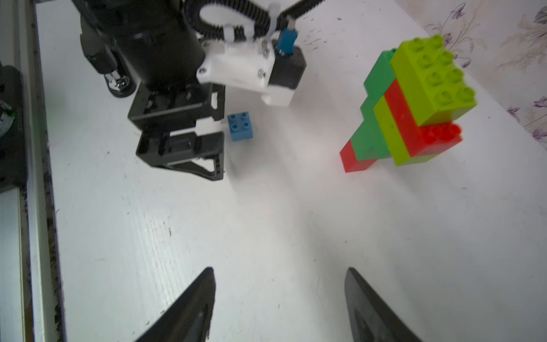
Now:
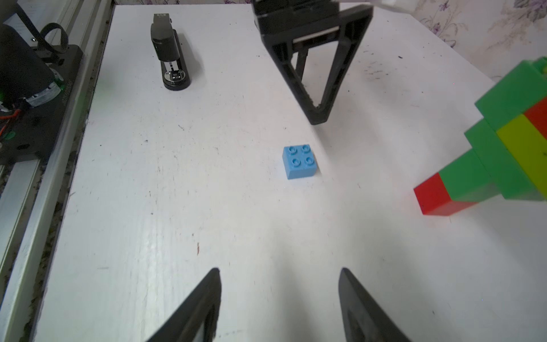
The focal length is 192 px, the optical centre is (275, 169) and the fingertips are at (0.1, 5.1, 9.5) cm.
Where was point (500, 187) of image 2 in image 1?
[379, 151]
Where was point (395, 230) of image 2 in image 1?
[323, 188]
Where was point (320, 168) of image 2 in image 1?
[258, 136]
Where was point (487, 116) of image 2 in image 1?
[369, 95]
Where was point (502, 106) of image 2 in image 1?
[375, 87]
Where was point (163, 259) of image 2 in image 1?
[144, 244]
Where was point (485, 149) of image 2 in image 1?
[370, 121]
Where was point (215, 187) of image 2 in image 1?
[175, 181]
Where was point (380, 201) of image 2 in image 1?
[312, 167]
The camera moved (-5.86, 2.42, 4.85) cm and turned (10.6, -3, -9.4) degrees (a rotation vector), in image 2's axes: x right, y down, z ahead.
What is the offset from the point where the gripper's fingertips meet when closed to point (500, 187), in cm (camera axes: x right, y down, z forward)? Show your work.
In image 1: (379, 151)
Lens distortion: small
Corrected for the turn = (379, 151) rotated by (-10.6, 3, 9.4) degrees = (392, 205)
Disparity in x = 392 - 500 = -108 px
Pixels from centre = 392 - 275 = 117 px
Depth = (focal length × move right - pixels from centre × move ahead) / disparity = (192 × (-5.86) - 117 × 4.85) / (-108) = (-1125.12 - 567.45) / (-108) = -1692.57 / (-108) = 15.7 cm
Right of the camera = (x - centre x) × depth / focal length = (500 - 275) × 15.7 / 192 = 18.4 cm
Down from the camera = (y - centre y) × depth / focal length = (187 - 169) × 15.7 / 192 = 1.5 cm
Offset = (right, down, depth) - fingertips = (18.4, 1.5, 15.7) - (0.1, 5.1, 9.5) = (18.3, -3.6, 6.2) cm
Would closing now pinch that exact spot? no
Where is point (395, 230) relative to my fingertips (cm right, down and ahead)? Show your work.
In image 1: (323, 188)
Lens distortion: small
Corrected for the turn = (323, 188) rotated by (-10.6, 3, 9.4) degrees = (329, 234)
Disparity in x = 329 - 395 = -66 px
Pixels from centre = 329 - 275 = 54 px
Depth = (focal length × move right - pixels from centre × move ahead) / disparity = (192 × (-5.86) - 54 × 4.85) / (-66) = (-1125.12 - 261.9) / (-66) = -1387.02 / (-66) = 21.0 cm
Right of the camera ≈ 13.1 cm
Down from the camera ≈ 6.2 cm
Offset = (right, down, depth) - fingertips = (13.1, 6.2, 21.0) - (0.1, 5.1, 9.5) = (13.0, 1.1, 11.5) cm
Would closing now pinch that exact spot? no
